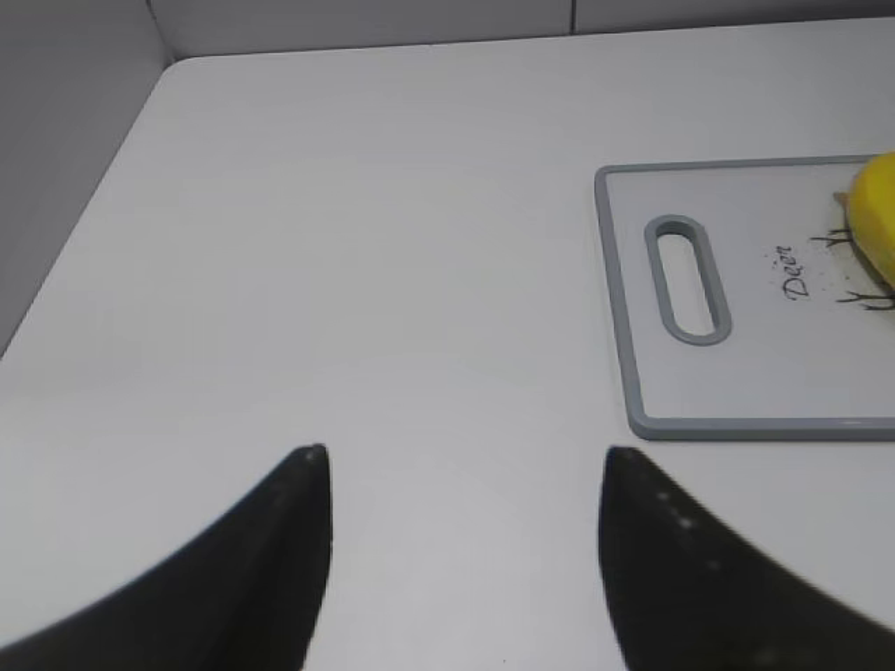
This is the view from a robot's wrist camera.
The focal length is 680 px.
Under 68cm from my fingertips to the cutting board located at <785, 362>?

Yes.

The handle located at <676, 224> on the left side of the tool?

No.

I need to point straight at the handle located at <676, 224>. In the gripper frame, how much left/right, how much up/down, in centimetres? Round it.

Right by 15cm, down by 3cm.

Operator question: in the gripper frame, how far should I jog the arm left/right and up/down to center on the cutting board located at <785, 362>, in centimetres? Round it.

Right by 18cm, down by 9cm.

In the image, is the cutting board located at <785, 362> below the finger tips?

No.

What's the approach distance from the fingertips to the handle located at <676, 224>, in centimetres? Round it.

36cm.

